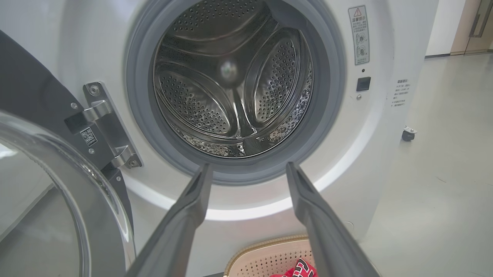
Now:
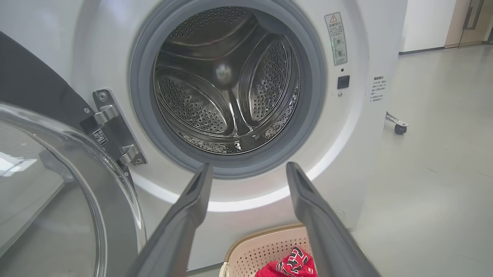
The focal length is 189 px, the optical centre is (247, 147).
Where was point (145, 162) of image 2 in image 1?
[140, 165]
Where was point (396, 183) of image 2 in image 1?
[405, 193]
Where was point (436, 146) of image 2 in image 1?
[444, 155]
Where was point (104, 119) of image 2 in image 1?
[94, 115]
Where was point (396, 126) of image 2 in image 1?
[404, 132]
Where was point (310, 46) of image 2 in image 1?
[330, 42]
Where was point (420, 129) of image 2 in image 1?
[427, 137]
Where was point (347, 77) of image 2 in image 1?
[368, 78]
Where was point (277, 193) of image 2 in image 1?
[283, 202]
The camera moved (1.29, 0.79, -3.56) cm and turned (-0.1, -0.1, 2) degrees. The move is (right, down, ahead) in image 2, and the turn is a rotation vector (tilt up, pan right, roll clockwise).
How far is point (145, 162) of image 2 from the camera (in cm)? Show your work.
Same point in image 1: (140, 165)
Lens distortion: small
Without the rotation = (140, 165) rotated by (0.1, 0.1, -2) degrees = (141, 168)
Disparity in y = 168 - 162 = 6 px, too small to triangulate
Depth ≈ 36.6 cm
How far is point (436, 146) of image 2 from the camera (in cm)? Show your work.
Same point in image 1: (444, 155)
Lens distortion: too large to triangulate
Depth ≈ 88.2 cm
